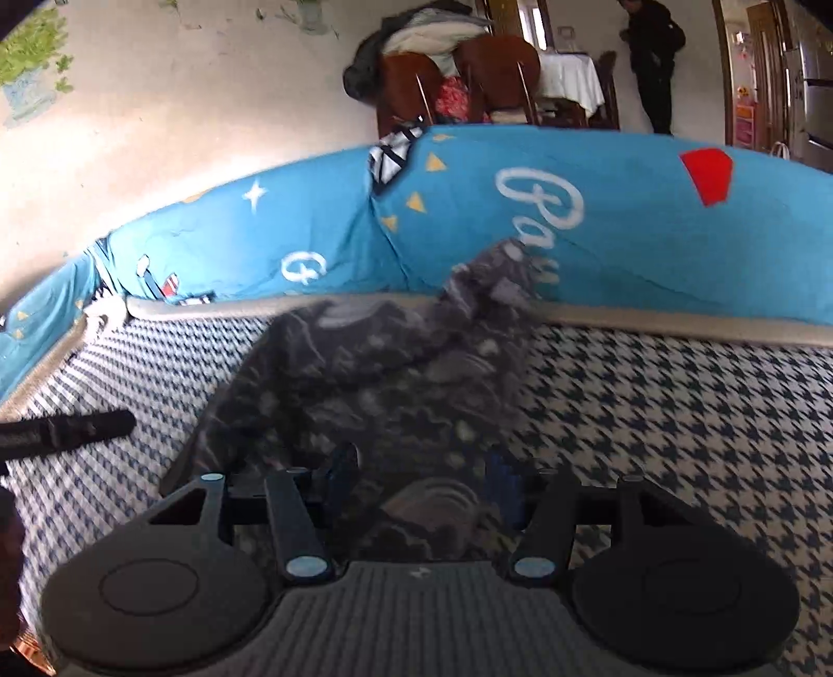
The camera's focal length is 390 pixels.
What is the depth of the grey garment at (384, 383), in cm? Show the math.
True size ≈ 17.4 cm
Opposite edges: (260, 339), (507, 428)
Apparent size = √((507 − 260)² + (428 − 339)²) = 263 px
Distance from the camera = focal length × true size ÷ apparent size = 390 × 17.4 ÷ 263 = 25.8 cm
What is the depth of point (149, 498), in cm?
27.8
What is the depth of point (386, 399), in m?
0.25
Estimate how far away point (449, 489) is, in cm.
20.6
